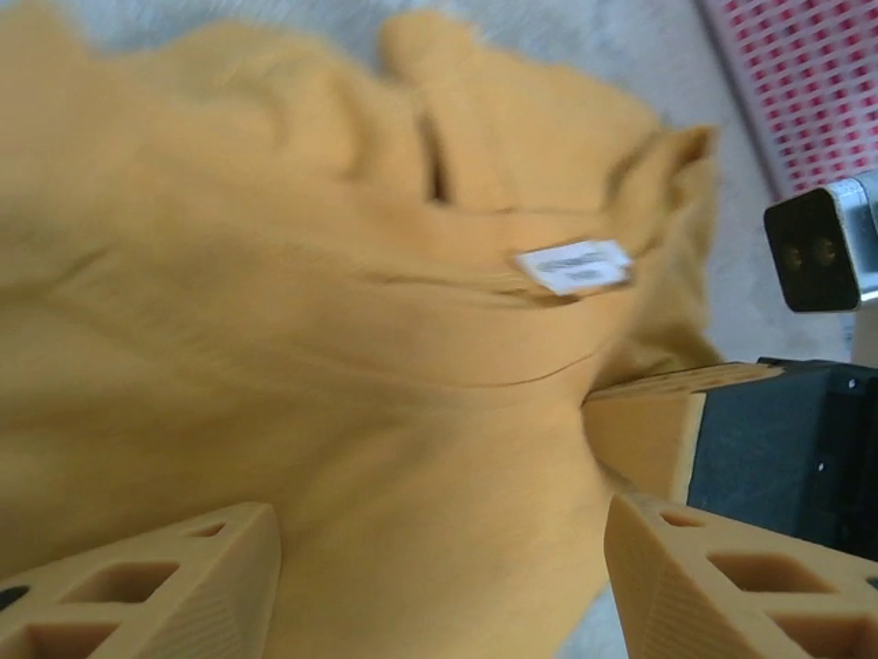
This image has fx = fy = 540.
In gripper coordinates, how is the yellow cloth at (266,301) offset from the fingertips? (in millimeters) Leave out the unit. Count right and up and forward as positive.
-36, +27, +35

